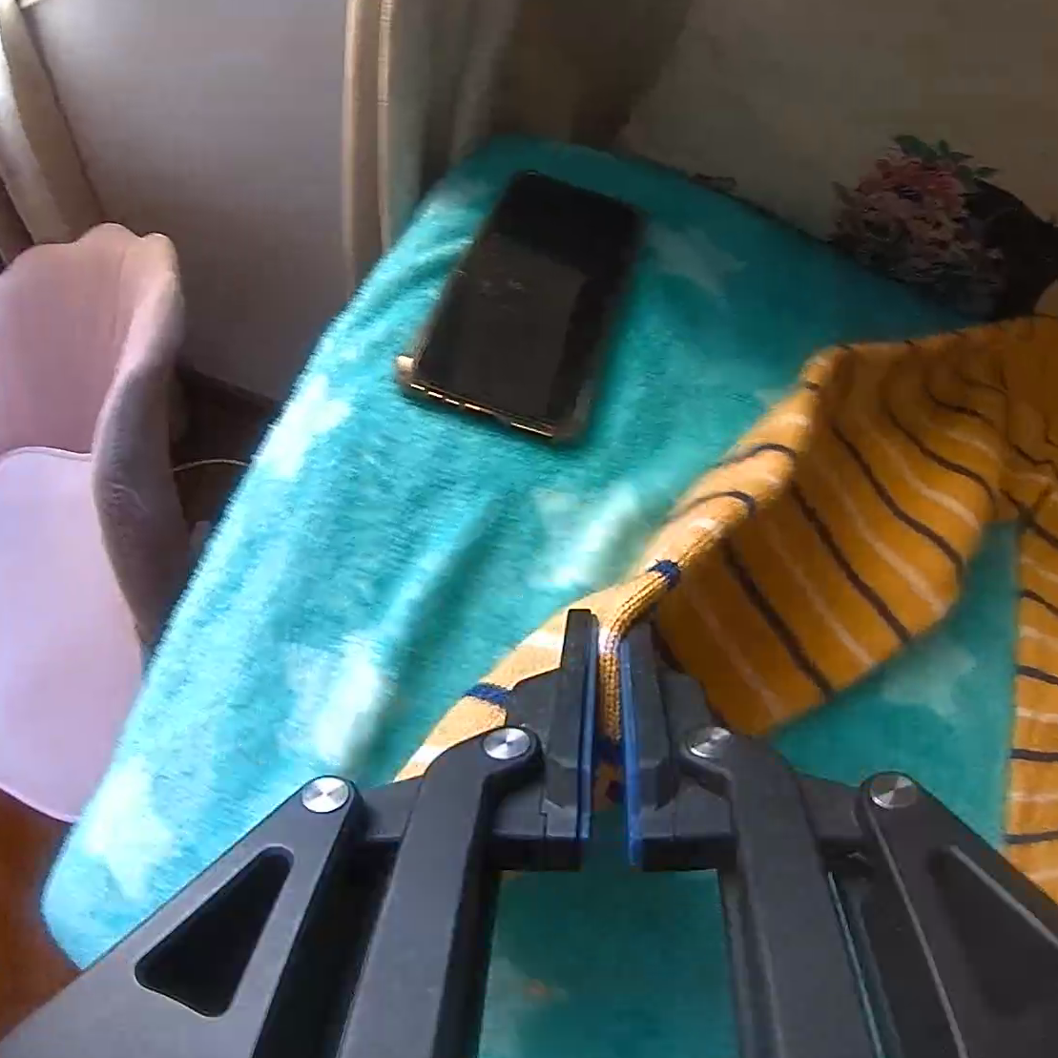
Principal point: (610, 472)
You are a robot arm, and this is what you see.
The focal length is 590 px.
[request] What is the camera-relative position of the dark phone, in inches, with the axes x right, y up, z backward?
[reply] (-1.4, 2.8, -9.7)
